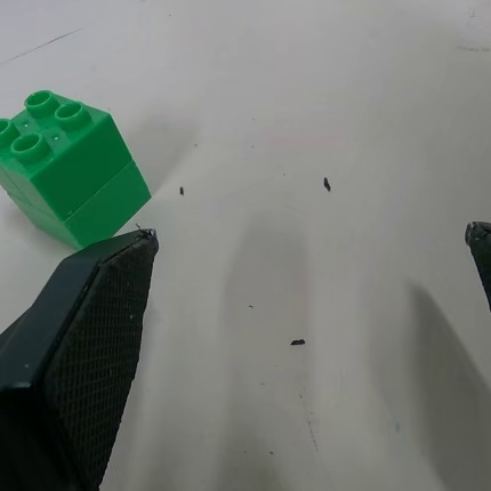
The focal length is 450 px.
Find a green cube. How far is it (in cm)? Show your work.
Pixel: (61, 167)
Endpoints: (23, 110), (118, 227)
Apparent size = √((118 - 23)² + (227 - 110)²) = 151 px
Physical size ≈ 4.5 cm
Depth = focal length · physical size / apparent size = 450 · 4.5 / 151 = 13.4 cm
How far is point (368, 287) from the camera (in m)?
0.127
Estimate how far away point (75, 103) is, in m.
0.131
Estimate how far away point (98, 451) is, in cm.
6.8
